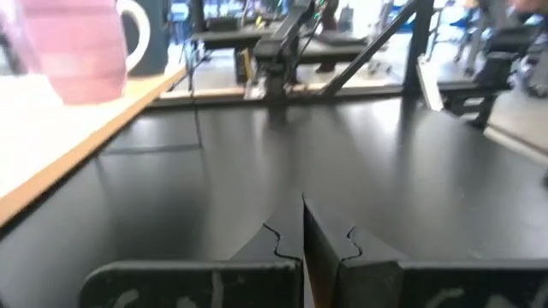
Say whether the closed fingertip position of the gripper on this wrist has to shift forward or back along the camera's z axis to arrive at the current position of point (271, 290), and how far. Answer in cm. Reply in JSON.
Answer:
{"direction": "back", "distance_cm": 7.3}

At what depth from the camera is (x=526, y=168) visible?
1.308 feet

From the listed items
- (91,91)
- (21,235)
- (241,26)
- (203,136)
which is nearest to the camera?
(91,91)

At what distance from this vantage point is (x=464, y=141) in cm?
48.2

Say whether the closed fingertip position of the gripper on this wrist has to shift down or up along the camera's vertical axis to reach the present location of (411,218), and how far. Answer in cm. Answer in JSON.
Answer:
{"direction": "down", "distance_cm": 5.3}

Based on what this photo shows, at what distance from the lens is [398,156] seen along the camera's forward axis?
0.449 m

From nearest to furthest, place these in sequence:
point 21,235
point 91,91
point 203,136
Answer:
point 91,91
point 21,235
point 203,136

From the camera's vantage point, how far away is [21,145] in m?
0.182

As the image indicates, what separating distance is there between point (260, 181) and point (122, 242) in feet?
0.616

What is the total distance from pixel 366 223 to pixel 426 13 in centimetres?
57.9

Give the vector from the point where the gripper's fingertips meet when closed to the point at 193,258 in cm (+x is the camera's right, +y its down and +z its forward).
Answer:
(-9.5, 8.6, 17.2)

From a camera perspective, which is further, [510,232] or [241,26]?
[241,26]

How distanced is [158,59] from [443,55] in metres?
5.079

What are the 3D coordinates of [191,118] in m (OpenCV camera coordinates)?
(-0.203, -0.090, 0.661)

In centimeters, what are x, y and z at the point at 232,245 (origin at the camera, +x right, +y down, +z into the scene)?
(-4.7, 9.5, 29.6)

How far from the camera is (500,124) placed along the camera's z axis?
8.421ft

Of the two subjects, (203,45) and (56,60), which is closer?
(56,60)

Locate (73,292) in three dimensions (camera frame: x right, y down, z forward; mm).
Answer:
(-187, 126, 253)

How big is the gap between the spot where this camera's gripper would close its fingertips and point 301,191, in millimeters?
270

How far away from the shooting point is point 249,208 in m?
0.350

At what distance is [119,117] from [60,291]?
172mm

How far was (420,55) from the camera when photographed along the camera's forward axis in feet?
2.248

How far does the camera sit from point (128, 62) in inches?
11.62

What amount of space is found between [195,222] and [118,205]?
12.0 cm

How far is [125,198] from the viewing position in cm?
38.1

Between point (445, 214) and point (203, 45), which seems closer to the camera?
point (445, 214)

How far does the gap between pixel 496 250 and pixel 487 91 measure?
0.644 m
